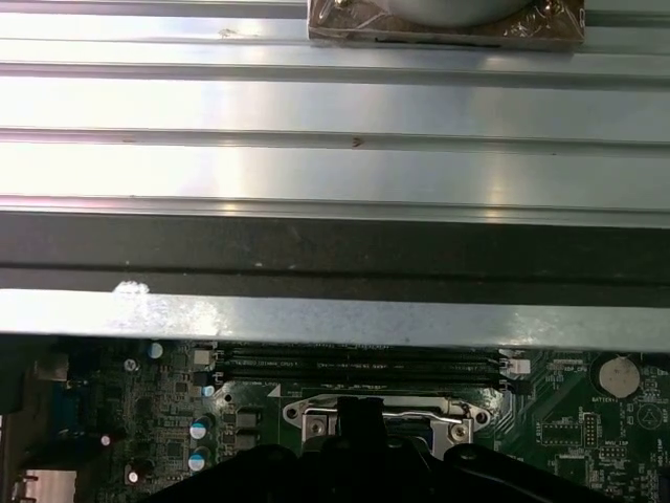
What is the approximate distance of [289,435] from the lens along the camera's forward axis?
205 millimetres

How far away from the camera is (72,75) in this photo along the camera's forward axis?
0.244 meters

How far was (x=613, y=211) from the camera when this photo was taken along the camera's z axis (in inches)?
9.28

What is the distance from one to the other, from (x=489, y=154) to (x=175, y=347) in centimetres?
20.3

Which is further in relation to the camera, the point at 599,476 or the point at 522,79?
the point at 522,79

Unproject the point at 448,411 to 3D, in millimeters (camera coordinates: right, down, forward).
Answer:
(57, 76, 203)

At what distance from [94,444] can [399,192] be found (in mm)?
205

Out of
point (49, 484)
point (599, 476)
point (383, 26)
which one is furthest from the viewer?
point (383, 26)

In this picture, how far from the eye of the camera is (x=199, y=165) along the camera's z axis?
0.242m

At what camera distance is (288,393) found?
20.7 centimetres

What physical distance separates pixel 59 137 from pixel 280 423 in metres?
0.207

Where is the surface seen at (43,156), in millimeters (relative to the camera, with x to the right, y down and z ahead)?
(-169, -58, 241)

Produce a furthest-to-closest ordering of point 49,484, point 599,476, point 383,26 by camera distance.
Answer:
point 383,26 → point 599,476 → point 49,484

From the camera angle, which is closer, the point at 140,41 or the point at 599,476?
the point at 599,476

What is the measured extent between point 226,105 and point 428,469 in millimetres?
219

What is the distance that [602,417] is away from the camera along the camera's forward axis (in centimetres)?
20.5

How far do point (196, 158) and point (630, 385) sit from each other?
10.18 inches

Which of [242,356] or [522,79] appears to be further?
[522,79]

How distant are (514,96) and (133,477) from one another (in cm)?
28.8

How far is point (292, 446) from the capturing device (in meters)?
0.205

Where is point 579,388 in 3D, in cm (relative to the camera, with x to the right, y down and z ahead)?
(12.4, 6.6, 20.7)

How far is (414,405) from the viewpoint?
0.204m

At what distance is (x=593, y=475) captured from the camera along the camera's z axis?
8.02 inches
